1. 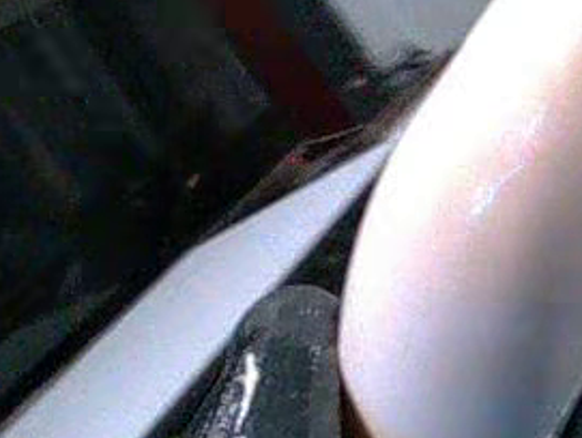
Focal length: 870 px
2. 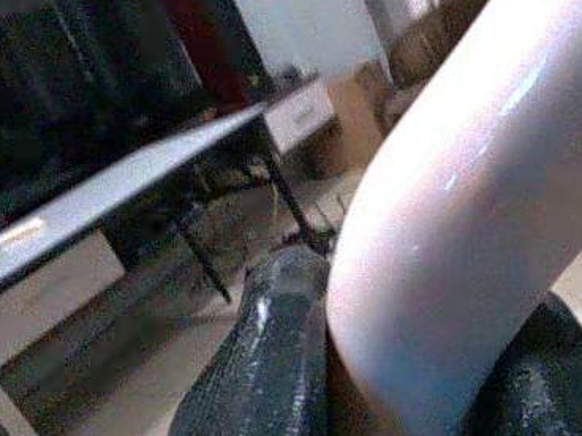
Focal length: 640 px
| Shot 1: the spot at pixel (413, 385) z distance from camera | 0.07 m |
